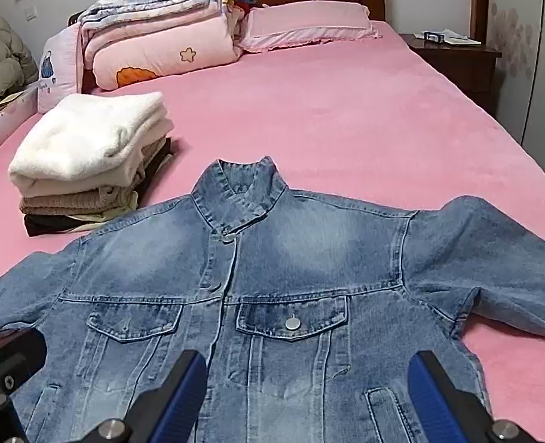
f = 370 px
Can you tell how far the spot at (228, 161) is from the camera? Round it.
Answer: 72 centimeters.
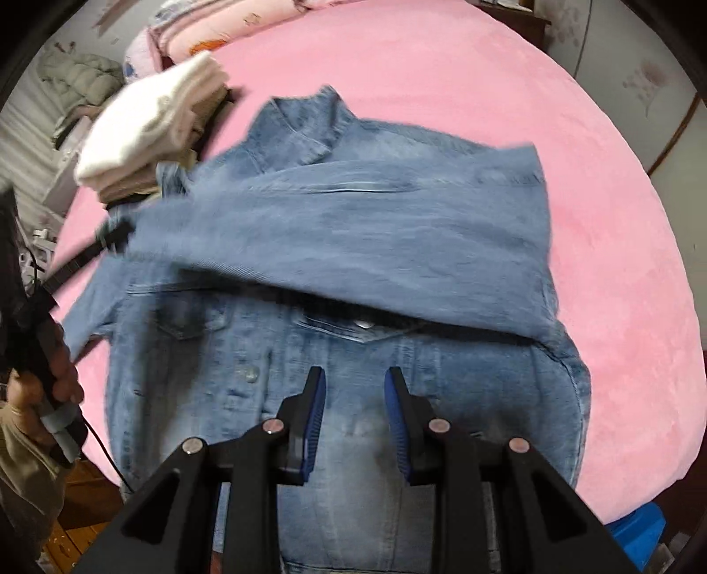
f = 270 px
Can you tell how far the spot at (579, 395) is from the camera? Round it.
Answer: 14 centimeters.
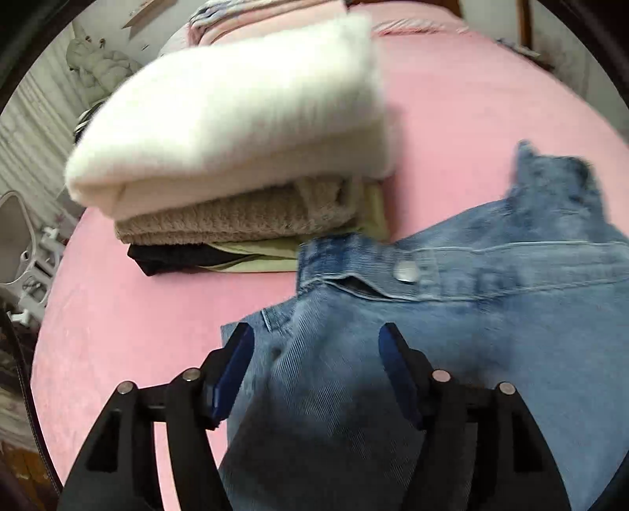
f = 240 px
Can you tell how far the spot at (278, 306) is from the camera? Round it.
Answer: 15 centimeters.
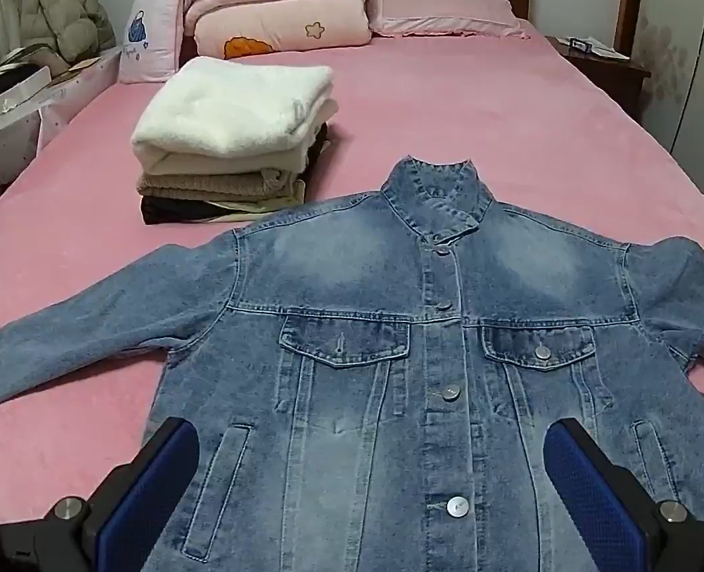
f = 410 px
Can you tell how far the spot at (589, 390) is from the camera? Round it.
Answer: 33 centimeters.
